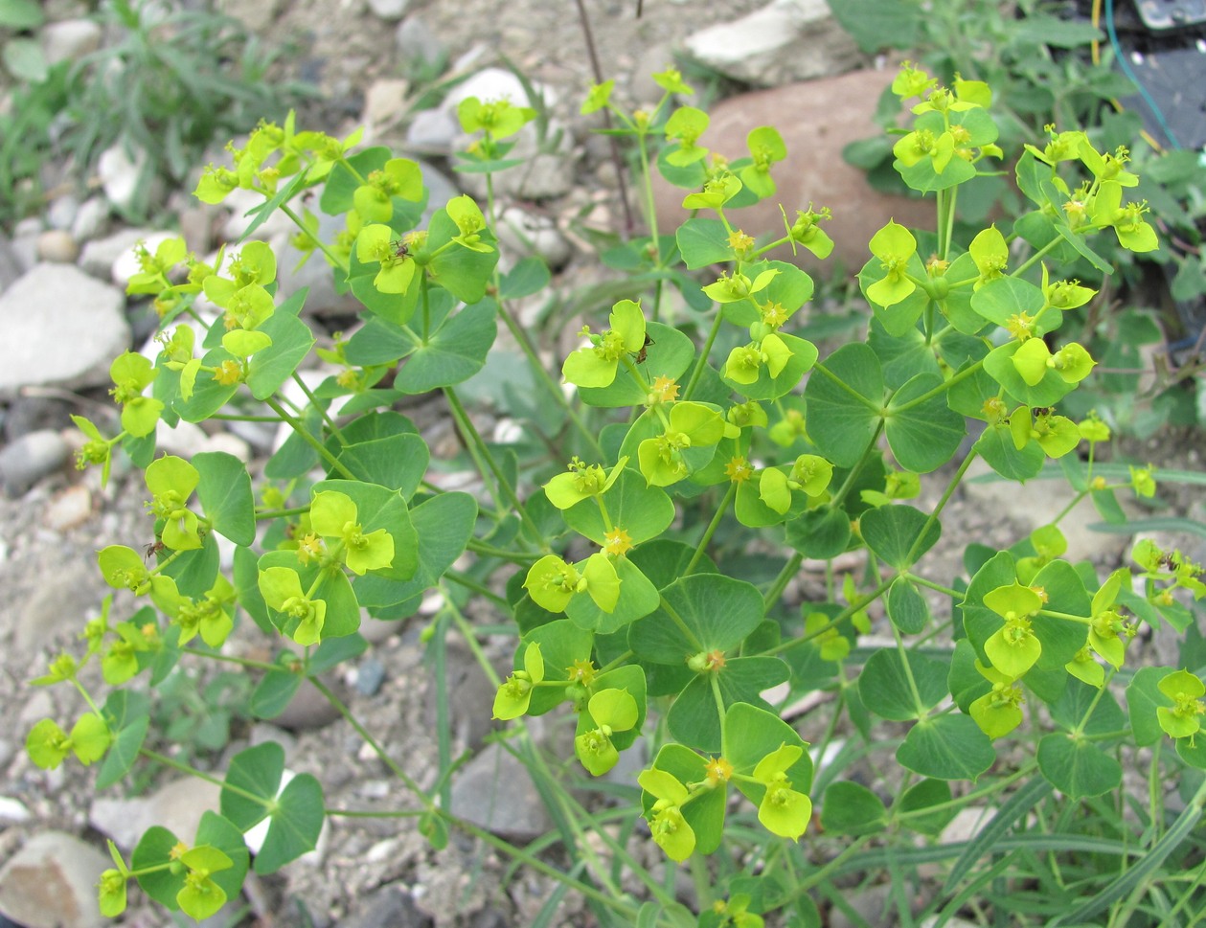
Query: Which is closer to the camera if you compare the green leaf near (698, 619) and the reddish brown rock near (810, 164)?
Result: green leaf
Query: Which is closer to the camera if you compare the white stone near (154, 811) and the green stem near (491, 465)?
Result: green stem
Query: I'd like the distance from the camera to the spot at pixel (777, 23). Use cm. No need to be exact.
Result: 52
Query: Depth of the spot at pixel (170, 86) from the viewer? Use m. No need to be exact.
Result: 0.55
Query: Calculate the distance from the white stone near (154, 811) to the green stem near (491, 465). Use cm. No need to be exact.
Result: 16
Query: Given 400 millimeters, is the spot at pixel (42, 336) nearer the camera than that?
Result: No.
